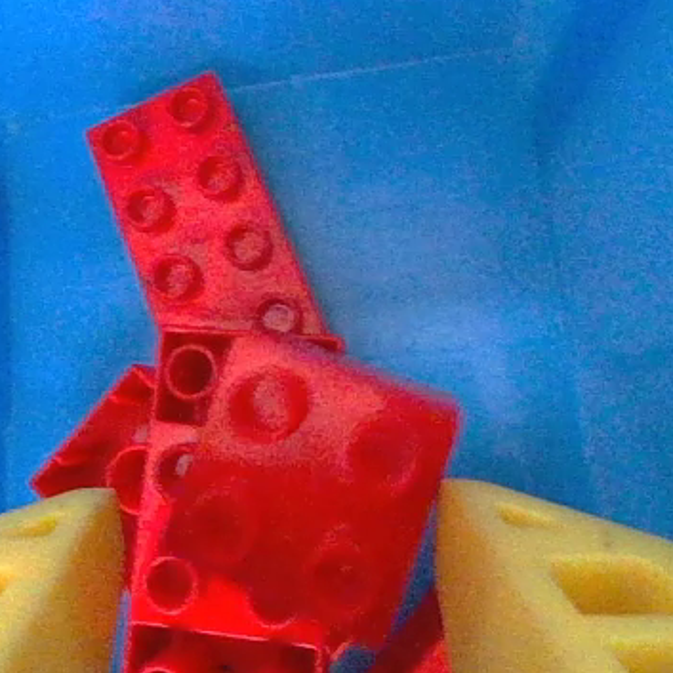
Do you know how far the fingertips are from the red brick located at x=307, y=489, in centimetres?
0.9
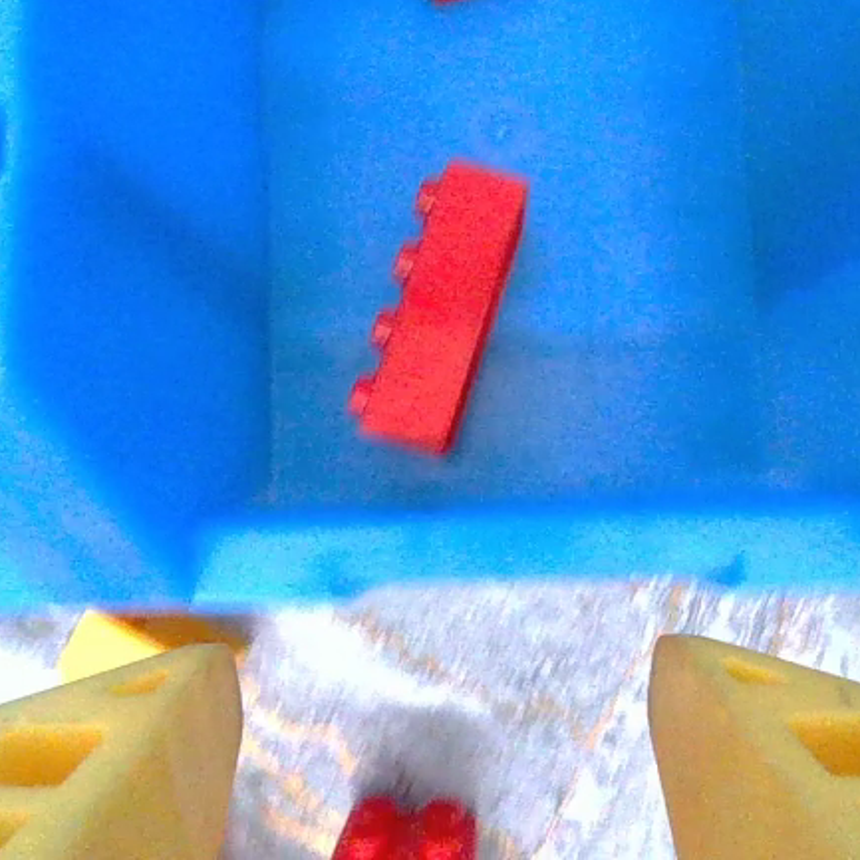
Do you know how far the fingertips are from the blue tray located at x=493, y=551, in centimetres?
4.9
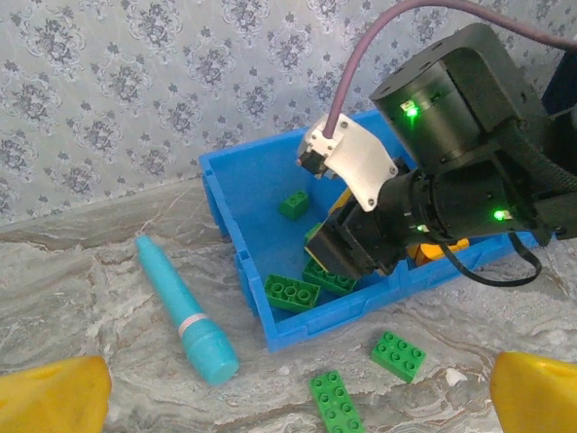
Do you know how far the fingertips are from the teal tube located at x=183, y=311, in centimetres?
35.1
